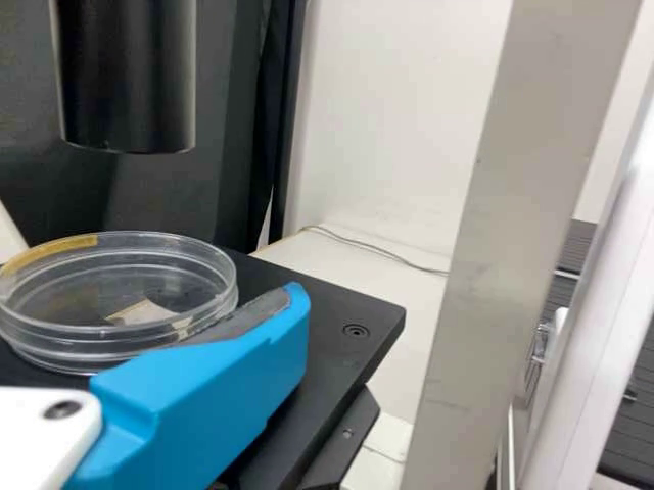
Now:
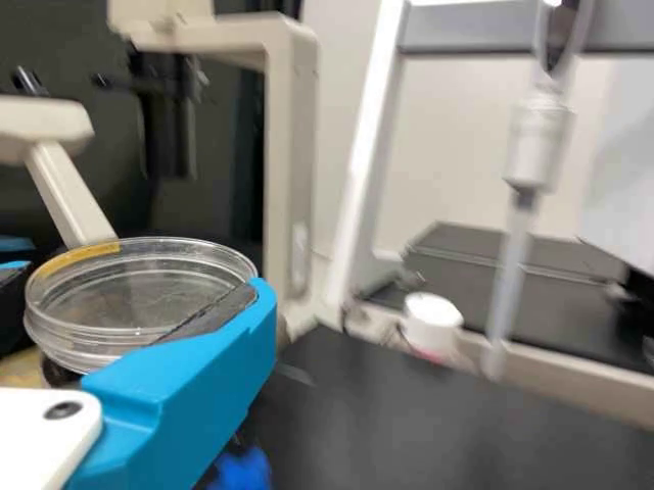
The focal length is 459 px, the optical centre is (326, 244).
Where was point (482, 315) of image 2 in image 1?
out of view
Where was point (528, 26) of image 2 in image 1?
out of view
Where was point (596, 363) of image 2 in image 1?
out of view
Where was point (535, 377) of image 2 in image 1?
out of view
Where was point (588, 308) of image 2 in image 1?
out of view
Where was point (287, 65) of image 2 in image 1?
out of view
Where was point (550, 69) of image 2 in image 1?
out of view
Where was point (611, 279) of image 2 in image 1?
out of view
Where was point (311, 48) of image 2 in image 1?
out of view
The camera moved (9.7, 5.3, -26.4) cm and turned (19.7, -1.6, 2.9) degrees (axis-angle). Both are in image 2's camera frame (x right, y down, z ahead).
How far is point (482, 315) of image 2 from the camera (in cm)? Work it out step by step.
Match in image 1: out of view, so can't triangulate
Depth by eye: about 43.8 cm
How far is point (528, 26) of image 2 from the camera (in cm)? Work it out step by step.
Match in image 1: out of view, so can't triangulate
Depth by eye: about 33.9 cm
